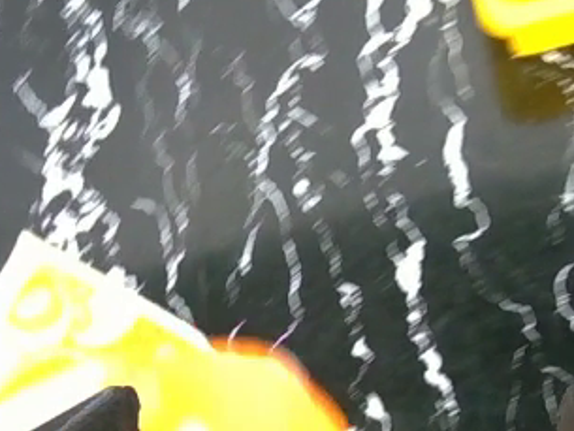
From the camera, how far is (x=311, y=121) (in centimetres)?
45.9

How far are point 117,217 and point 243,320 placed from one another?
0.114 m

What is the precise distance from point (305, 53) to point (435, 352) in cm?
20.3

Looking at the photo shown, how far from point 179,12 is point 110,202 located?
0.442ft

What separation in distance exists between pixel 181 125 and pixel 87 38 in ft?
0.340

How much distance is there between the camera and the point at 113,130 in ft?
1.666

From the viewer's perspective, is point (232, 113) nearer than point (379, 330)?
No

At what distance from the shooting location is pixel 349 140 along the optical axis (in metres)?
0.447

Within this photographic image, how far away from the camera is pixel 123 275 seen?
0.475 metres

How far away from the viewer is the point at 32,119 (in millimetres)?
534

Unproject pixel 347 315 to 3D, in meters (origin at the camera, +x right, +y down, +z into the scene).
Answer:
(0.035, 0.057, 0.416)

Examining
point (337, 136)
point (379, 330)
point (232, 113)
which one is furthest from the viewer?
point (232, 113)

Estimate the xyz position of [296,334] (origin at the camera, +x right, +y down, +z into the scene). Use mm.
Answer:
(6, 69, 424)

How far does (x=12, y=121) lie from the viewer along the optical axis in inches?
21.25

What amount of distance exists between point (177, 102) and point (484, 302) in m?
0.236

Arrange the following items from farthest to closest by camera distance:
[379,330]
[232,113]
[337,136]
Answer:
[232,113], [337,136], [379,330]

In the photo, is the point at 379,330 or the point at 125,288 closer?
the point at 379,330

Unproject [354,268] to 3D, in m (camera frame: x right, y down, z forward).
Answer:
(0.039, 0.031, 0.423)

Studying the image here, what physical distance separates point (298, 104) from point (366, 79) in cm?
4.4

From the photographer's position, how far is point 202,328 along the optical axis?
1.462 feet

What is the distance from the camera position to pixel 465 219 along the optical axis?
40.8 cm

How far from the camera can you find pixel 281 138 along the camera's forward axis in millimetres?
463

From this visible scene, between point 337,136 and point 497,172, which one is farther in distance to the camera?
point 337,136
